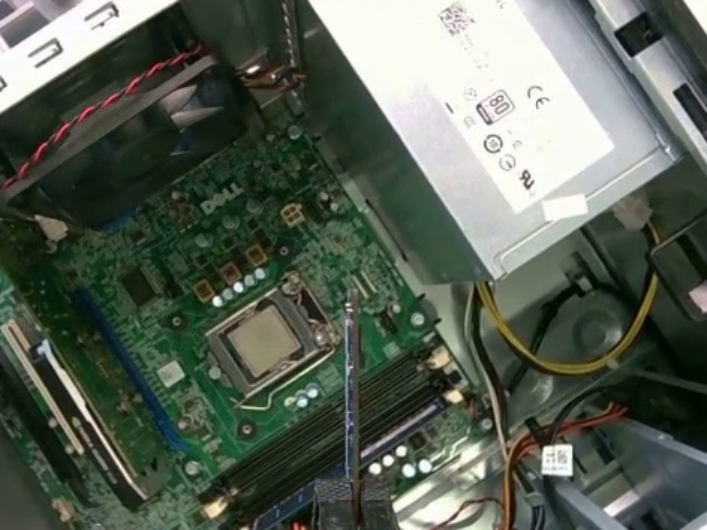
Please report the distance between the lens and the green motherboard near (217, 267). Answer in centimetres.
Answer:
Roughly 34.4 centimetres.
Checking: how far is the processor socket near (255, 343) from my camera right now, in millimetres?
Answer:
Close to 338 millimetres.
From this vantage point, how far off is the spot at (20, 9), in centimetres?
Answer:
About 31.8 centimetres.
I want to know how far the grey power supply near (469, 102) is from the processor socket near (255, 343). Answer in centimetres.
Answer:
Close to 18.9 centimetres.
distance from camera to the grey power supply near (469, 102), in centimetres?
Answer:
Roughly 21.2 centimetres from the viewpoint.
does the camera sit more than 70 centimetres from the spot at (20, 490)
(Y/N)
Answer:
N
